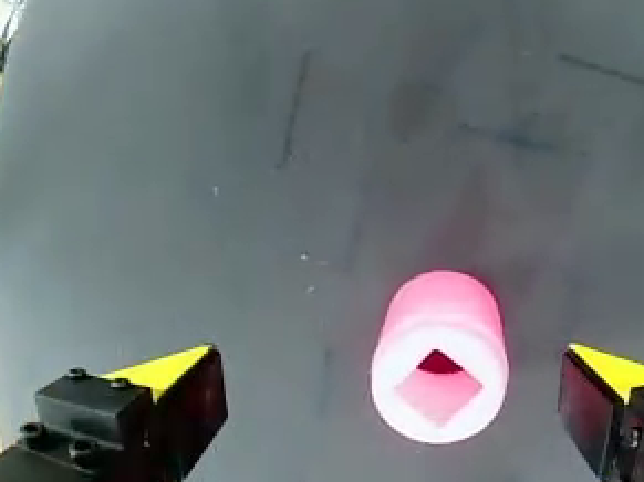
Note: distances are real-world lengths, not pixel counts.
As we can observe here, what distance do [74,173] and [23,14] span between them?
0.345 feet

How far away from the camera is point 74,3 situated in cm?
18.7

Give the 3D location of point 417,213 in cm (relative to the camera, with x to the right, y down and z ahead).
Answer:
(3.1, -0.9, 15.3)

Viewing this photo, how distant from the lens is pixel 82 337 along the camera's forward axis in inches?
8.25

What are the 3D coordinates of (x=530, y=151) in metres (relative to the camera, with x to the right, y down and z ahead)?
(0.067, -0.029, 0.139)

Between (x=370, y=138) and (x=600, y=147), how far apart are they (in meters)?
0.078

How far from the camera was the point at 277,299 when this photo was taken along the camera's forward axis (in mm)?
173

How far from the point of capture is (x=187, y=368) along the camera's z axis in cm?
9.8

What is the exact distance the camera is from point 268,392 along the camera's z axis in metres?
0.181

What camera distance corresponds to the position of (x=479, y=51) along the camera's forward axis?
0.457 ft

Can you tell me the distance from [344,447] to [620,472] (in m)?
0.122

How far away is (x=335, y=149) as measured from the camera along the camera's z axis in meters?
0.158

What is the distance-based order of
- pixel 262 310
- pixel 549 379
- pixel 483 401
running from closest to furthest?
1. pixel 483 401
2. pixel 549 379
3. pixel 262 310

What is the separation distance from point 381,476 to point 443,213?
0.110m

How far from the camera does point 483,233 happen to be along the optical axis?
148 millimetres

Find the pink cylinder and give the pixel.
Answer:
(439, 359)

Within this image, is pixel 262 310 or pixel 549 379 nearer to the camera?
pixel 549 379

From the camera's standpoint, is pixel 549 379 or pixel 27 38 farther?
pixel 27 38
